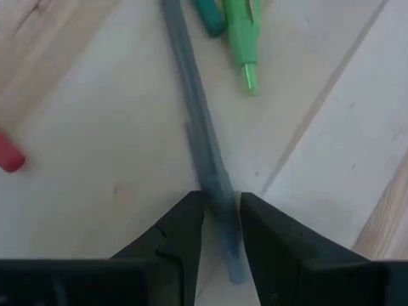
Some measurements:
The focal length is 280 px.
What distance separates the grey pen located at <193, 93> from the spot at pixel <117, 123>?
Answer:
It's about 2.9 centimeters.
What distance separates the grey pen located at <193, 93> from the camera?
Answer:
Maybe 9.7 centimeters.
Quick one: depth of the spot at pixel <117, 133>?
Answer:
Roughly 9.4 centimeters.
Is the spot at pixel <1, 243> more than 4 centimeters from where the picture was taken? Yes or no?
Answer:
yes
